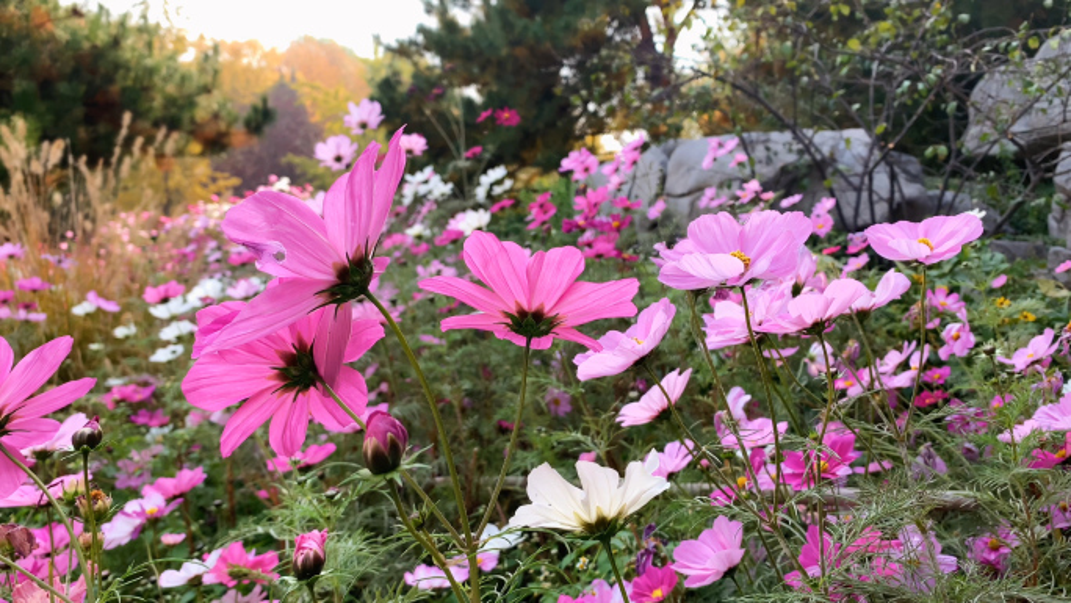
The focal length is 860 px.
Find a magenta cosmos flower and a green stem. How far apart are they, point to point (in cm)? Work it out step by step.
Magenta cosmos flower: at (313, 245), depth ≈ 29.9 cm
Green stem: at (434, 414), depth ≈ 29.7 cm
Difference across the image ≈ 7.2 cm
Depth difference = 29.9 - 29.7 = 0.2 cm
Distance = sqrt(difference across the image^2 + depth difference^2) = sqrt(7.2^2 + 0.2^2) = 7.2 cm
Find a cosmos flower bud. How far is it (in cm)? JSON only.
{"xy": [384, 442], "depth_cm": 30.8}
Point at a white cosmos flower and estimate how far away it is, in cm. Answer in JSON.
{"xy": [587, 498], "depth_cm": 37.0}
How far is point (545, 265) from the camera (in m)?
0.357
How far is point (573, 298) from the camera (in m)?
0.364
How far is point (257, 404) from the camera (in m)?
0.344
